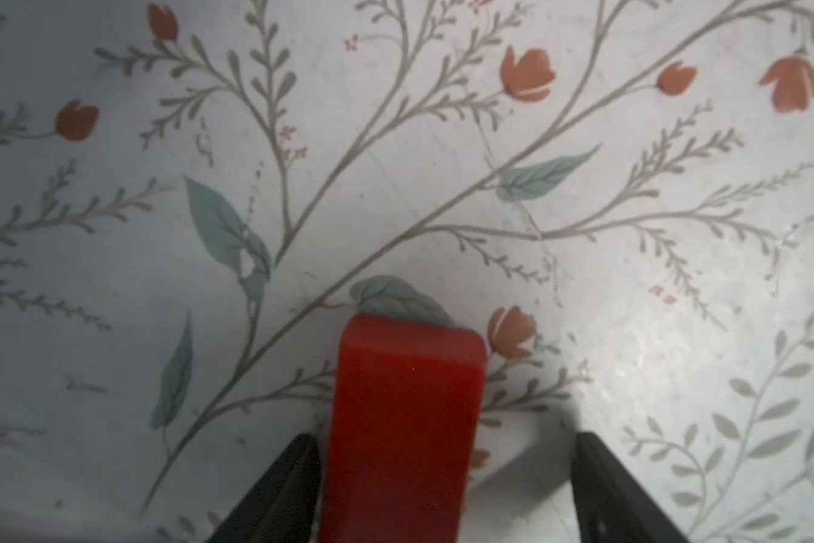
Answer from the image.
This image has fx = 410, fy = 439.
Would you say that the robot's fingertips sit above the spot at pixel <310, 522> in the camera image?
yes
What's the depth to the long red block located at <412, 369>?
8.0 centimeters
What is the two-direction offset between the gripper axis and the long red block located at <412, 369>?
left by 0.6 centimeters and up by 2.8 centimeters
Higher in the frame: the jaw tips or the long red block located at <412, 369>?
the long red block located at <412, 369>
